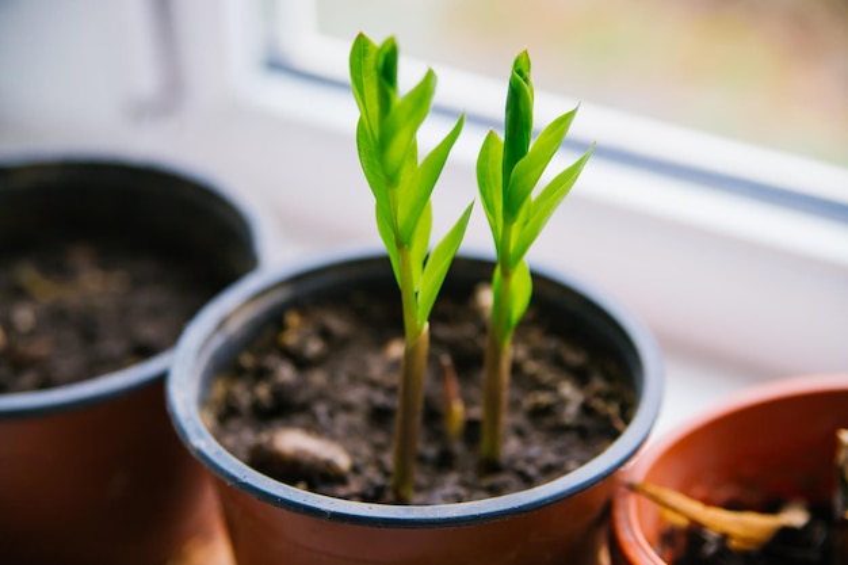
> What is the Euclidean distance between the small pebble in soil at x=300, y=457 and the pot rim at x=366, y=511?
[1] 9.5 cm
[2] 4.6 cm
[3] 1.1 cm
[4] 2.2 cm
[2] 4.6 cm
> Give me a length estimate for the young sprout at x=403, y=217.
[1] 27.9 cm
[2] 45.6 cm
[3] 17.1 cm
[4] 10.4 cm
[4] 10.4 cm
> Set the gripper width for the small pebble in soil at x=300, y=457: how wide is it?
1.4 cm
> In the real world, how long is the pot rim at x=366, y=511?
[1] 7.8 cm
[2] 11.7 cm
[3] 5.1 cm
[2] 11.7 cm
